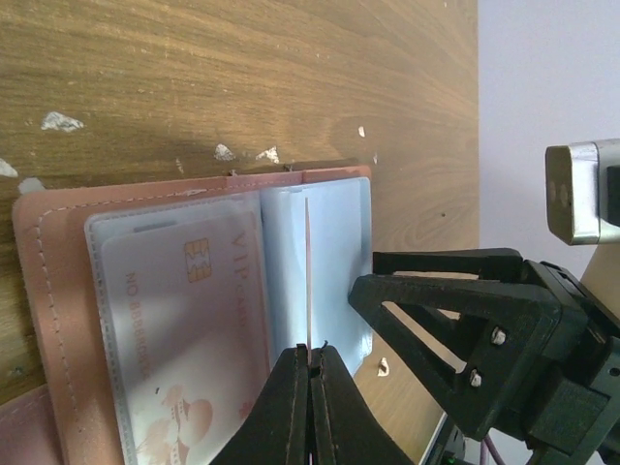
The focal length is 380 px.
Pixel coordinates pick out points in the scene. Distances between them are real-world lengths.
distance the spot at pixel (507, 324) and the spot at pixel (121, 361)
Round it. 13 cm
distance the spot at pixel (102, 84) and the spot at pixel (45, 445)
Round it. 8 cm
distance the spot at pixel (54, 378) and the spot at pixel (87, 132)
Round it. 6 cm
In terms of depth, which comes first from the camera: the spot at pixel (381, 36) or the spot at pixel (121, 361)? the spot at pixel (121, 361)
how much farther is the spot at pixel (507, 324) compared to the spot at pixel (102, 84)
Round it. 5 cm
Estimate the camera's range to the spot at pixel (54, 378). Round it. 8 cm
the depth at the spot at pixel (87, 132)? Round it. 9 cm
